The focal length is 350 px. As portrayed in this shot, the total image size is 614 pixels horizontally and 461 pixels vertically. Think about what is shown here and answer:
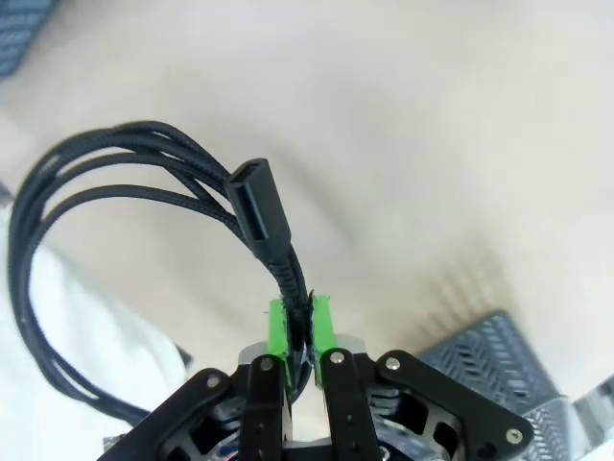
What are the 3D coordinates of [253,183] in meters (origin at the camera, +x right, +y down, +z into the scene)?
(-0.018, -0.016, 0.109)

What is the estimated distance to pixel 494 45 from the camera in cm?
19.6

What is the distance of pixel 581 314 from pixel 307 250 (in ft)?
1.16

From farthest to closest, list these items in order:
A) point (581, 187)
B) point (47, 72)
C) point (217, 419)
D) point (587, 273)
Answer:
point (587, 273), point (581, 187), point (47, 72), point (217, 419)

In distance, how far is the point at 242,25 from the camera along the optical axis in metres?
0.20

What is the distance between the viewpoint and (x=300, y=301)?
0.14 metres

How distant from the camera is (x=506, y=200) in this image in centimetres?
25.7

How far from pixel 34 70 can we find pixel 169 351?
12.23 inches

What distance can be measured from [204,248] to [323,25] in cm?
19.4

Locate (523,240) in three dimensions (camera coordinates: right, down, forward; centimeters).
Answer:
(19.5, 0.5, 27.6)

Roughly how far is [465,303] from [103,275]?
0.36m

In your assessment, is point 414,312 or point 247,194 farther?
point 414,312

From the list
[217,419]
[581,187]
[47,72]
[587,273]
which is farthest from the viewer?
[587,273]

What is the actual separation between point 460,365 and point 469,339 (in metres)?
0.03

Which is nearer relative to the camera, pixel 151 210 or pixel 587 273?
pixel 151 210

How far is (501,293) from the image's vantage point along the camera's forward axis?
30.7 centimetres

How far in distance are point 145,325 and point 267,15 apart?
0.31 m

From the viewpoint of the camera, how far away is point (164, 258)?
0.29 meters

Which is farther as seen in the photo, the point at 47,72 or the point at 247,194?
the point at 47,72

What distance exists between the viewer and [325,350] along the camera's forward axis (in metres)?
0.11

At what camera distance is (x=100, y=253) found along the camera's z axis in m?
0.28

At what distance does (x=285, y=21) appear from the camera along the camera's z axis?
19.5cm

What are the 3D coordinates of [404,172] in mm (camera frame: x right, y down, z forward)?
(70, -46, 247)
